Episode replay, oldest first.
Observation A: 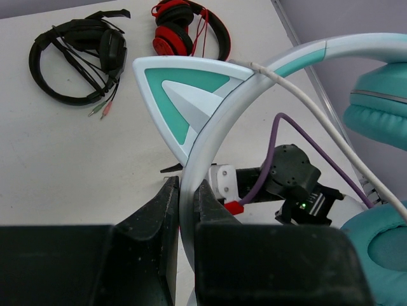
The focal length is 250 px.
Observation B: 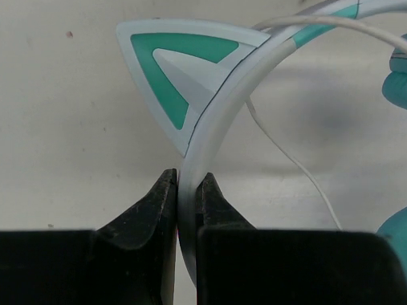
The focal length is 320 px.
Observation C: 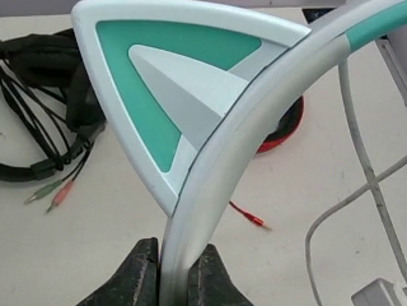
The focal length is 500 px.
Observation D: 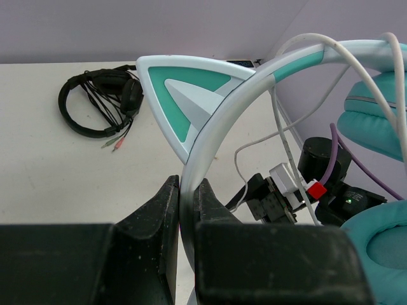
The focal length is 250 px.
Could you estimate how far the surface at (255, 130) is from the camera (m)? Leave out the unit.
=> 0.767
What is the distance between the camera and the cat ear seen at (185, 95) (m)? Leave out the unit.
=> 0.116
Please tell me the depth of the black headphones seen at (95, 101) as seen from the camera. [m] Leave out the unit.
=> 0.603
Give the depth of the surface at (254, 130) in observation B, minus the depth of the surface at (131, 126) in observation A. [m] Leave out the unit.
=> -0.247
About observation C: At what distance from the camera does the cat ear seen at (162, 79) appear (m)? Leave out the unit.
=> 0.118
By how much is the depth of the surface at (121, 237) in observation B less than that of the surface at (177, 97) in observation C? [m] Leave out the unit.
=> 0.046
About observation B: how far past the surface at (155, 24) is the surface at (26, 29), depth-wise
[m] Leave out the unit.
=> 0.202
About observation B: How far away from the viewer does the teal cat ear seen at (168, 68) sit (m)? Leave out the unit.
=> 0.115
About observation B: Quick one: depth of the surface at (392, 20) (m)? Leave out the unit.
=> 0.262
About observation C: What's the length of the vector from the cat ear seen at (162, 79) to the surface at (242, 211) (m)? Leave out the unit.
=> 0.511
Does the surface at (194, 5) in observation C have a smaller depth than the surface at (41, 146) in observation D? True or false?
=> true
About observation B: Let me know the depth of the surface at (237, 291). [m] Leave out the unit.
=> 0.030
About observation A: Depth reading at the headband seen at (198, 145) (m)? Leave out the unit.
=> 0.118
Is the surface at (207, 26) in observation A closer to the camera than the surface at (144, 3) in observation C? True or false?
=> false
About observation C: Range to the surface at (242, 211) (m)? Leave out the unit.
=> 0.618
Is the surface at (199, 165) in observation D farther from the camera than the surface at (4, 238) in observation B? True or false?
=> true
